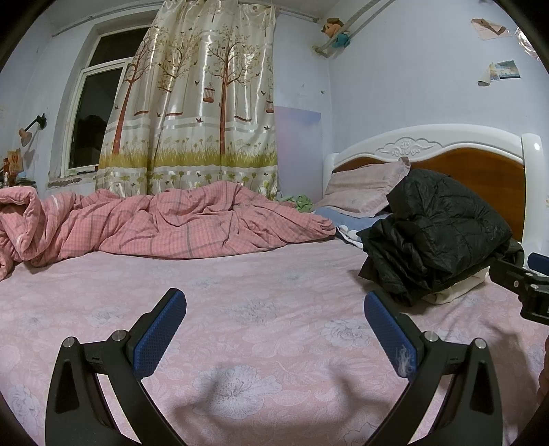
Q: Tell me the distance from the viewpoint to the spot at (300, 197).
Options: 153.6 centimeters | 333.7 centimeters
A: 153.6 centimeters
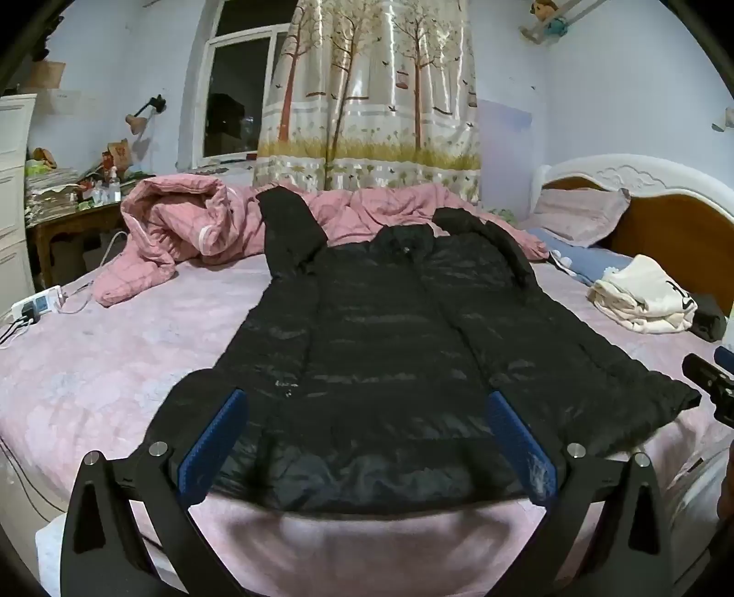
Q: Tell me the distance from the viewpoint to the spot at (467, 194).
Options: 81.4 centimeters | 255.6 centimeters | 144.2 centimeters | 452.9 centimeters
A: 144.2 centimeters
